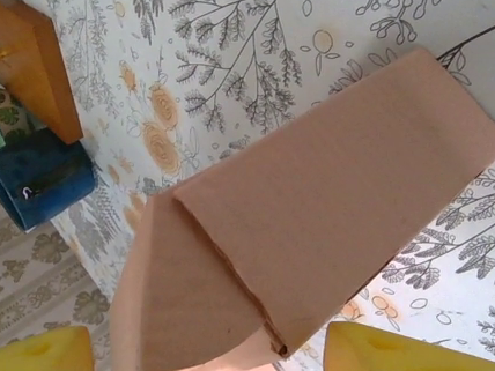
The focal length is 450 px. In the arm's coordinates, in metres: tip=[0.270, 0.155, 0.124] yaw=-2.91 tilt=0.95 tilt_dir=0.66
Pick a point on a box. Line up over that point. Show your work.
Box: pixel (327, 210)
Spot straight below the gripper: (209, 346)
Offset right in the image ≈ -0.005 m, ignoring height (the point only appears right of the landing spot because of the viewpoint)
Offset up in the image ≈ 0.008 m
Image right, in the arm's axes = (cos(yaw), sin(yaw)) = (cos(-2.91), sin(-2.91)) = (-0.973, -0.230)
Image up, in the arm's axes = (-sin(yaw), cos(yaw)) = (0.230, -0.973)
Move = offset right × image right + offset up × image up = -0.005 × (-0.973, -0.230) + 0.008 × (0.230, -0.973) = (0.007, -0.007) m
Target = tip + move = (0.270, 0.155) + (0.007, -0.007) = (0.277, 0.148) m
Distance to move = √(0.007² + (-0.007)²) = 0.010 m
Lined up already (within 0.02 m)? 0.010 < 0.02, so yes
